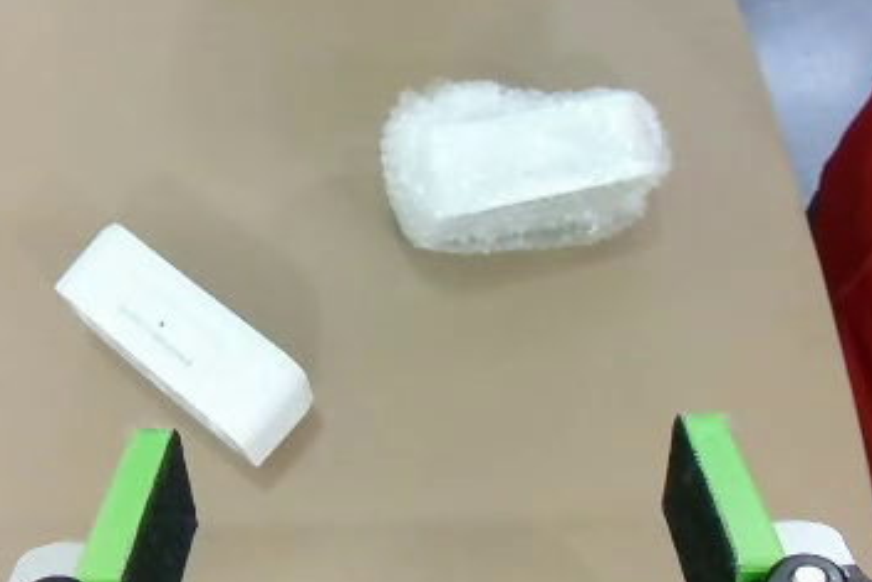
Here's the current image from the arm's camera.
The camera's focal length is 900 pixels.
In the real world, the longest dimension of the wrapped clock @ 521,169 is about 155 millimetres.
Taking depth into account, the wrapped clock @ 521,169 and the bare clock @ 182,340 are 191 millimetres apart.
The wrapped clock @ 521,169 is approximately 89 millimetres in width.
